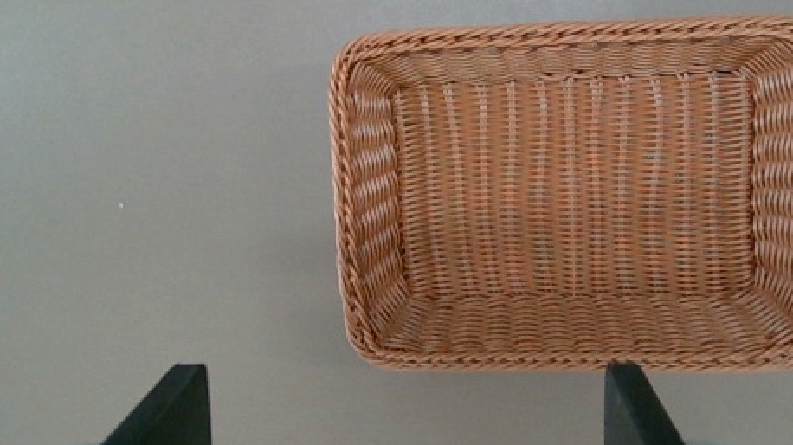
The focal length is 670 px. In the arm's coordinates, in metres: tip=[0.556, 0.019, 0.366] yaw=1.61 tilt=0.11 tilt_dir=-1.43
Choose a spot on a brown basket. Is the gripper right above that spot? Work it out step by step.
Brown basket: pixel (570, 194)
Going straight down, the gripper lands at: (490, 158)
Offset right in the picture ≈ 0.061 m
Offset up in the picture ≈ -0.028 m
Picture right, in the arm's axes = (cos(yaw), sin(yaw)) = (cos(1.61), sin(1.61)) = (-0.039, 0.999)
Picture up, in the arm's axes = (-sin(yaw), cos(yaw)) = (-0.999, -0.039)
Move = offset right · picture right + offset up · picture up = 0.061 · (-0.039, 0.999) + (-0.028) · (-0.999, -0.039) = (0.026, 0.062) m
Goal = tip + move = (0.556, 0.019) + (0.026, 0.062) = (0.582, 0.081) m
Distance to move = √(0.026² + 0.062²) = 0.067 m
Lined up (within 0.02 m)? 0.067 ≥ 0.02, so no
